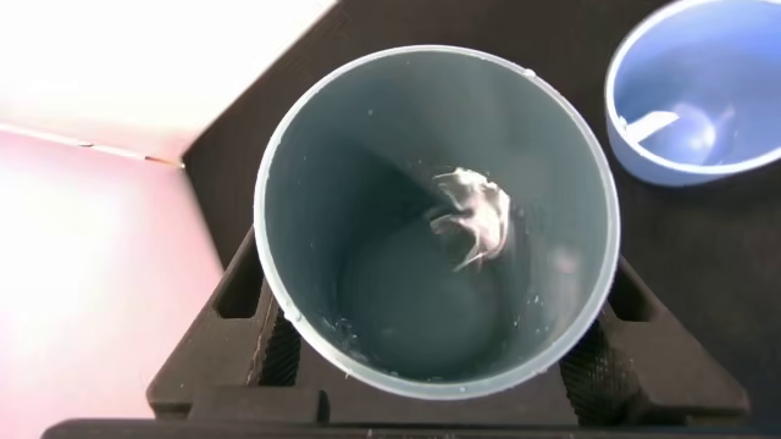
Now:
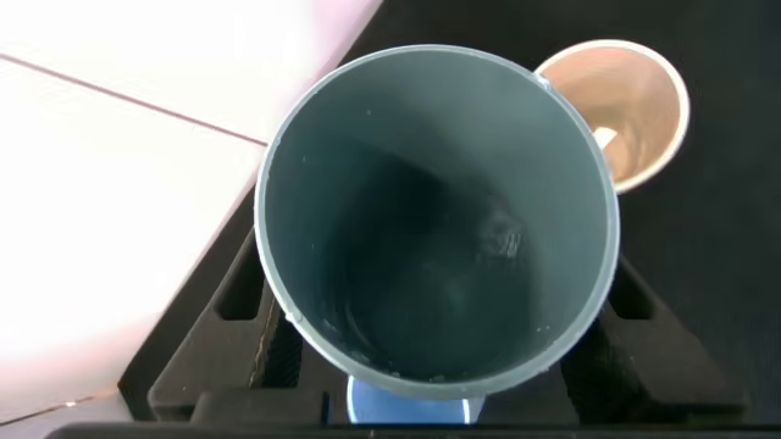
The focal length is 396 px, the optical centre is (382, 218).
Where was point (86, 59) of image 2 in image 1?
out of view
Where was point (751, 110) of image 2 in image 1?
out of view
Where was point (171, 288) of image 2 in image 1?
[265, 46]
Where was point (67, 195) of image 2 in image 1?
out of view
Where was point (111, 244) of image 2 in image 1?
out of view
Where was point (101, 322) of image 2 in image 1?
[184, 53]
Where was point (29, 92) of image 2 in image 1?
out of view
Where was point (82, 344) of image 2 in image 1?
[155, 75]
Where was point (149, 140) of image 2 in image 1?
out of view
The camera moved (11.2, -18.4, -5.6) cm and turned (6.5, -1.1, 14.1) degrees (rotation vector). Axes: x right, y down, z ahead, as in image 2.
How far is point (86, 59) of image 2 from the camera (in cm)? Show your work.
In image 1: out of view, so can't triangulate
Estimated depth ~ 28.1 cm
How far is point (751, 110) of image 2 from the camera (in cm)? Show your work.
In image 1: out of view, so can't triangulate
Estimated depth ~ 23.9 cm
